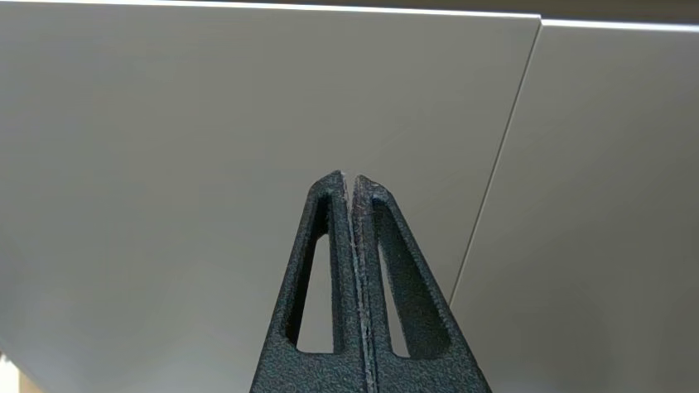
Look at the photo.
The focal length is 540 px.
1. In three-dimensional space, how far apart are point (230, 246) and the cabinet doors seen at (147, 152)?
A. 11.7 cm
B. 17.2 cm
A
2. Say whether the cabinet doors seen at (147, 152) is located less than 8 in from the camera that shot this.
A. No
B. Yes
A
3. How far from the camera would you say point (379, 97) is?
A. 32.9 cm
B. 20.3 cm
A
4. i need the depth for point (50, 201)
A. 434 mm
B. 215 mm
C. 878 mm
A
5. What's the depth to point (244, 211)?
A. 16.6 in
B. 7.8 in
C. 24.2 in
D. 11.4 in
A
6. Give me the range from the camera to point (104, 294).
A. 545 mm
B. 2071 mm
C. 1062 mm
A
